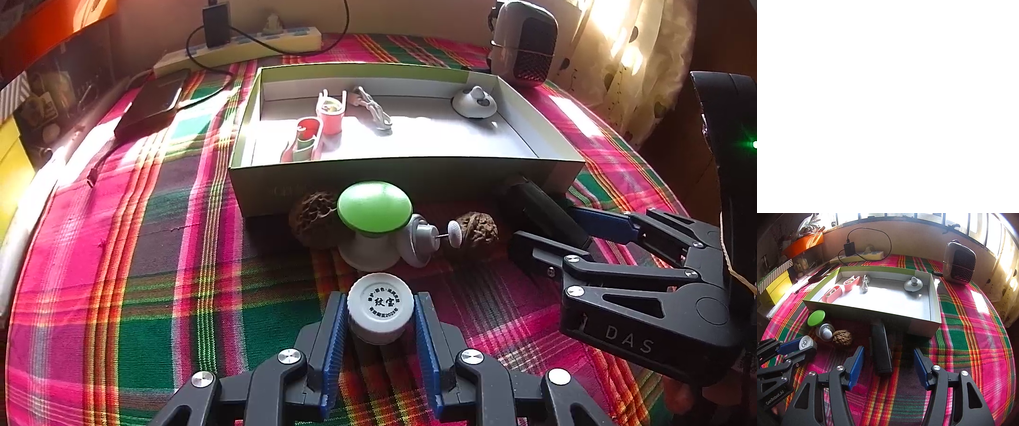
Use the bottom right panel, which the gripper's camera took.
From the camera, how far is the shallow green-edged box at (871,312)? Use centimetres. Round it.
roughly 12 cm
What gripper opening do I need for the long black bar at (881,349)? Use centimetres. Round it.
roughly 2 cm
